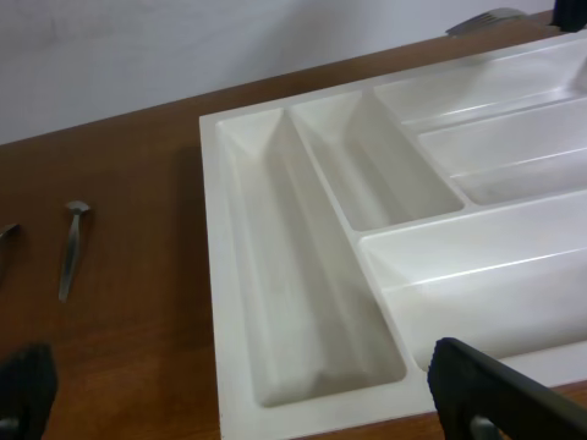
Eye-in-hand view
Give me the side offset to the metal spoon at column 77, row 207, measured from the fingertips. Use a full sentence.
The arm's lateral step to align the jaws with the metal spoon at column 77, row 207 is 18.2 cm to the left.
Distance the end effector must still advance to come level with the metal spoon at column 77, row 207? Use a full sentence.
The along-axis distance from the fingertips to the metal spoon at column 77, row 207 works out to 31.7 cm.
